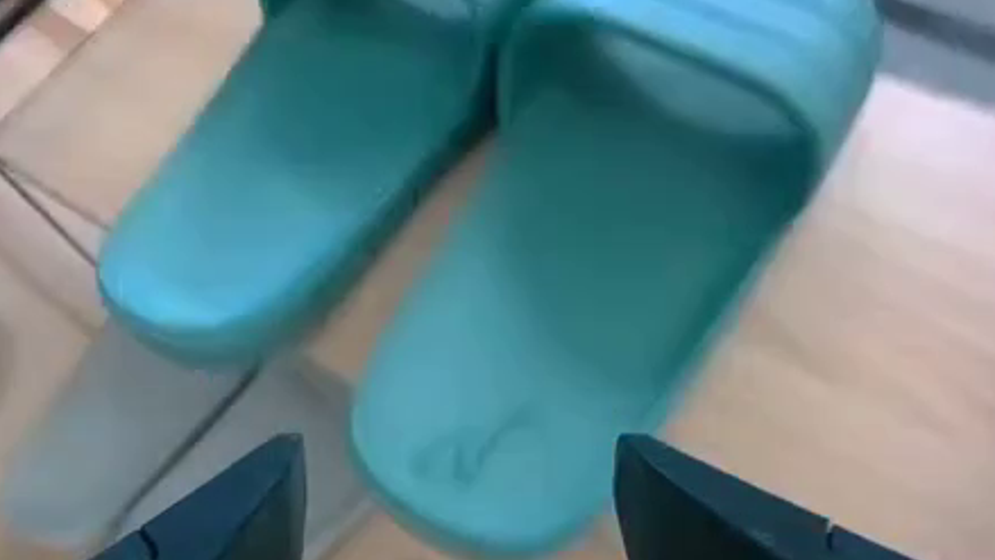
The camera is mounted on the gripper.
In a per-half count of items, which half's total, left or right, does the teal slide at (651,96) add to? right
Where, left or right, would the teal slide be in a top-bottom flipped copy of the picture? right
